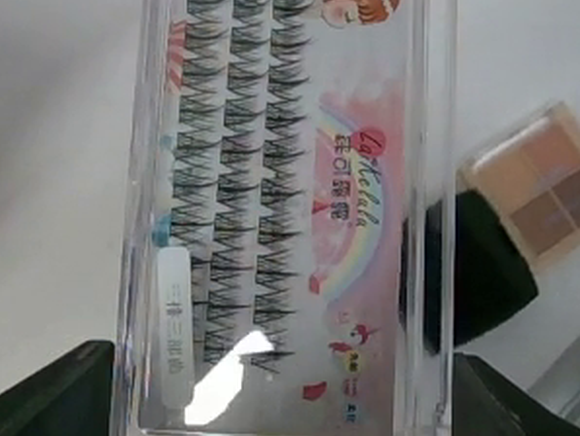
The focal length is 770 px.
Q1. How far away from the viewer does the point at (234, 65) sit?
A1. approx. 16.0cm

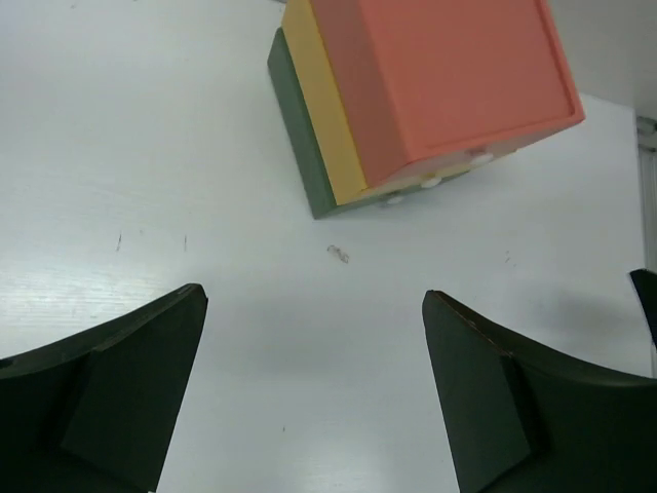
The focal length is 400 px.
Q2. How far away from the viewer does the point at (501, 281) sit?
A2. approx. 56.1cm

